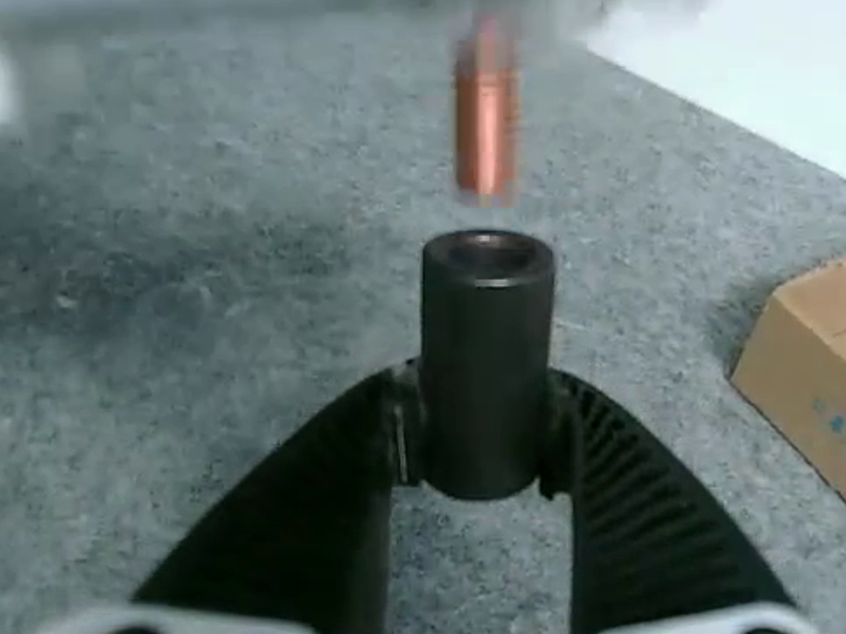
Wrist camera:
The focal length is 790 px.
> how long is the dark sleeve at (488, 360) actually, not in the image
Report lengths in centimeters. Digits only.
4.1
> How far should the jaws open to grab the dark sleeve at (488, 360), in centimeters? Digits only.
2.0
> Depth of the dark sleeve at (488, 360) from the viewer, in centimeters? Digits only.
11.2
